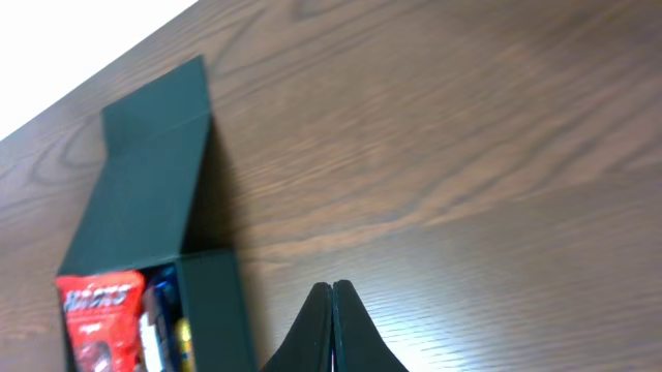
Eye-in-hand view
<question>If I'm looking through this camera, how far away is the point at (360, 80)? Tell me briefly.</question>
<answer>It's 33.1 cm away.</answer>
<question>Can you measure the point at (207, 18) to the point at (621, 47)? Tell me briefly.</question>
<answer>I get 42.1 cm.</answer>
<question>Estimate the distance that separates the point at (360, 80) and the point at (432, 320). Tell me briefly.</question>
<answer>Somewhere around 23.4 cm.</answer>
<question>The point at (207, 18) or the point at (432, 320), which one's closer? Tell me briefly.</question>
<answer>That's the point at (432, 320).</answer>
<question>Which lies at a shorter distance from the camera: the point at (142, 291) or the point at (658, 234)? Tell me briefly.</question>
<answer>The point at (658, 234) is closer.</answer>
<question>how far the point at (658, 234) from the point at (142, 291)
Tell me briefly.</question>
<answer>About 45.2 cm apart.</answer>
<question>How far back from the lens is the point at (638, 146)? Tell me briefly.</question>
<answer>I'd say 24.1 cm.</answer>
